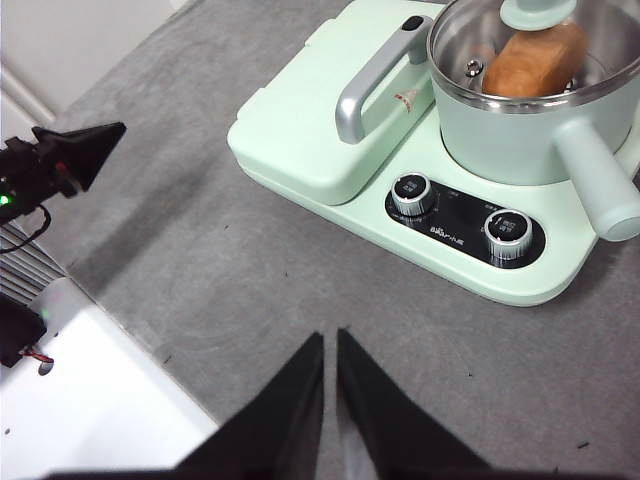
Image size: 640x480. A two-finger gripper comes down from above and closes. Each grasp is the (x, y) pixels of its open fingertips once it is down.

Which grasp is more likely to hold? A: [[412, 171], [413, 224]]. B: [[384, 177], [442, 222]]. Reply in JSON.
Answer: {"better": "B", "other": "blocked"}

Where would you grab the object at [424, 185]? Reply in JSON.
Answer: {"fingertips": [[381, 179], [450, 216]]}

